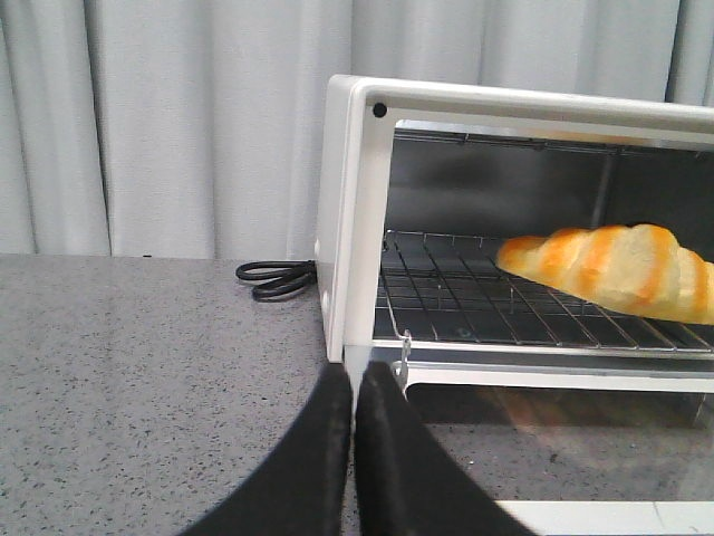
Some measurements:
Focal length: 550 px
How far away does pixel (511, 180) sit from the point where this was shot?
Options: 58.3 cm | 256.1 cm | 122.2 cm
58.3 cm
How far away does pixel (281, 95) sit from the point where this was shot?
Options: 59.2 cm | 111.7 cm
59.2 cm
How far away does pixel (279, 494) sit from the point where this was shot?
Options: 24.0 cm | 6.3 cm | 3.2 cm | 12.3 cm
6.3 cm
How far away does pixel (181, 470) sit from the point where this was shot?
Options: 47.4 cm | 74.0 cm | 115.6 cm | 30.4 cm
30.4 cm
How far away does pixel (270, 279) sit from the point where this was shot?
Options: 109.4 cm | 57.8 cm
57.8 cm
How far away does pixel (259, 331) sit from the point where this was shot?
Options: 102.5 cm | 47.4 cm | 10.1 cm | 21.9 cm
47.4 cm
